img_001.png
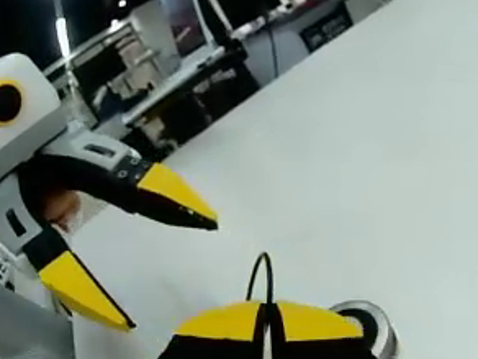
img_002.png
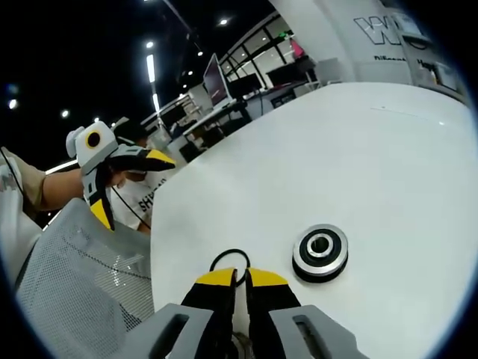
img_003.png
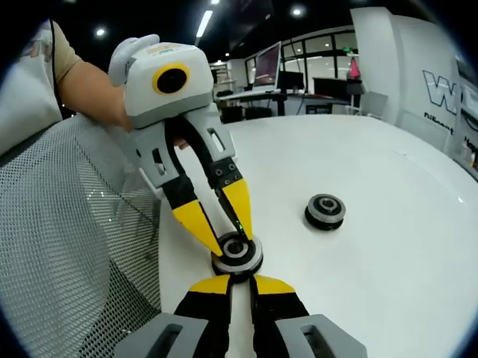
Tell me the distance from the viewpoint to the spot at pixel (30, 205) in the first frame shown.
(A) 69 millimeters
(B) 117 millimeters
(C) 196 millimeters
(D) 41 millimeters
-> C
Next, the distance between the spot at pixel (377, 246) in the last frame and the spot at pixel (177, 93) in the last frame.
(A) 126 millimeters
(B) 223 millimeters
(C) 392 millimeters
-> B
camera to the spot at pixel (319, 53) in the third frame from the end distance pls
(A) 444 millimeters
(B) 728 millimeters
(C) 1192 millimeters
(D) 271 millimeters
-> B
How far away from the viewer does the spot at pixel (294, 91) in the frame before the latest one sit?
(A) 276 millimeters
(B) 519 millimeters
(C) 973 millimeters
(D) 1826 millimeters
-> D
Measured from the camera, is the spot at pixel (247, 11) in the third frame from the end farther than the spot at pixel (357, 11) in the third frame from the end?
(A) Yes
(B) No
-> A
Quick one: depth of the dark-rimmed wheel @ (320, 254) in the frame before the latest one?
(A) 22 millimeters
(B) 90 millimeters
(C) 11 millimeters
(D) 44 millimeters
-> B
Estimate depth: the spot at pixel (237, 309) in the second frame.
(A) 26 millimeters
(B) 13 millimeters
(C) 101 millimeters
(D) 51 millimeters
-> C
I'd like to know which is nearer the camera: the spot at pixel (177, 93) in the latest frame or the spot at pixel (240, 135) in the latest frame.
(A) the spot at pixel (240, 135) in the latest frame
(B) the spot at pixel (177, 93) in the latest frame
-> B
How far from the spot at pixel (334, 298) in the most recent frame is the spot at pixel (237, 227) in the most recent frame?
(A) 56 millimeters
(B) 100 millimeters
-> B
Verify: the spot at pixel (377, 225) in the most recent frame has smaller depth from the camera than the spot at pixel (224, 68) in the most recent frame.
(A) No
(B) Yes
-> B
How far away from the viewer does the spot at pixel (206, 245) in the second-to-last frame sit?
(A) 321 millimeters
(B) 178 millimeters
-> B
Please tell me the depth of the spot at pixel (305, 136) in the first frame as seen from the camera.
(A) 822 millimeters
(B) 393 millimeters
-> B
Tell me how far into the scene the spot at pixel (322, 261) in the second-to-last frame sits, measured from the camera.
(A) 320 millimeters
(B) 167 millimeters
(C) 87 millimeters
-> C
